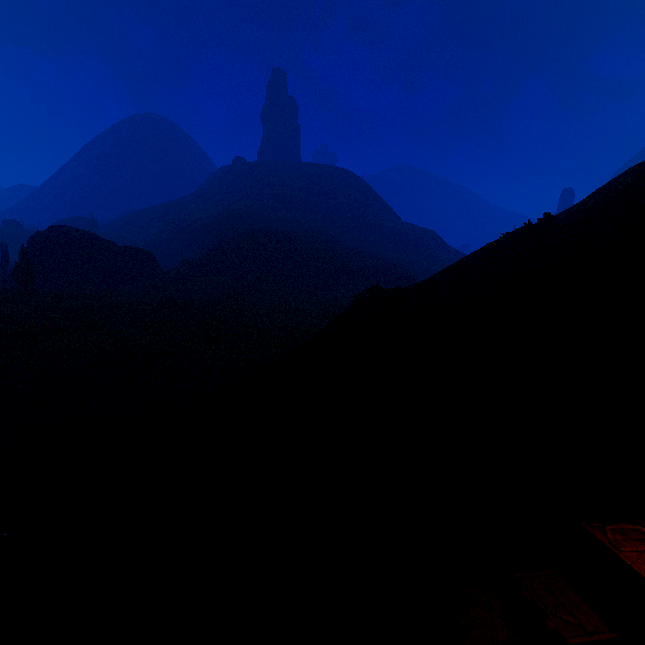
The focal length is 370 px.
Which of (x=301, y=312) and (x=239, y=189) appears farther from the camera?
(x=239, y=189)

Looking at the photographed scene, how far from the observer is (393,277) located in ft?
146

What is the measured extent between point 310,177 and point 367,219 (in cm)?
1835

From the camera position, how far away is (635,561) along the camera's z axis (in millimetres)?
3175

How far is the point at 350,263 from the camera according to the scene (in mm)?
42615

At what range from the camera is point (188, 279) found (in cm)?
3274

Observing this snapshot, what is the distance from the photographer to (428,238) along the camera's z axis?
2679 inches

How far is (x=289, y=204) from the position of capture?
6371cm

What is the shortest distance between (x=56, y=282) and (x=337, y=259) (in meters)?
27.3

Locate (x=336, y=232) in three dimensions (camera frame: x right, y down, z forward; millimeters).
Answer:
(2366, -14606, 59204)

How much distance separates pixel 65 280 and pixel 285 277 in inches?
742

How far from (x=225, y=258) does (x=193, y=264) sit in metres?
3.18

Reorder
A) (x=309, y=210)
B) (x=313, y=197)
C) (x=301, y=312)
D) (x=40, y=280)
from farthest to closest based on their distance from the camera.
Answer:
1. (x=313, y=197)
2. (x=309, y=210)
3. (x=40, y=280)
4. (x=301, y=312)

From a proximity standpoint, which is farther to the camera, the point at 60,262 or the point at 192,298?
the point at 60,262

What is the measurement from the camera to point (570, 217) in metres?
12.8

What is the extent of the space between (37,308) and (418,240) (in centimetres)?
5782

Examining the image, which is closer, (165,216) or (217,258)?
(217,258)

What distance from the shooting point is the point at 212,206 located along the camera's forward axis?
67573 millimetres

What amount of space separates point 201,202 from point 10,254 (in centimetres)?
3259

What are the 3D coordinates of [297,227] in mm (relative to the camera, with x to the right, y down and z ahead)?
(-3499, -13530, 52014)

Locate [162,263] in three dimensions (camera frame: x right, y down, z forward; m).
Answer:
(-23.24, -8.56, 52.48)

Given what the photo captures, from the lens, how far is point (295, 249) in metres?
41.4

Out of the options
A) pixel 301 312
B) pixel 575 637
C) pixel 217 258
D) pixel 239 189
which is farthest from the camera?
pixel 239 189
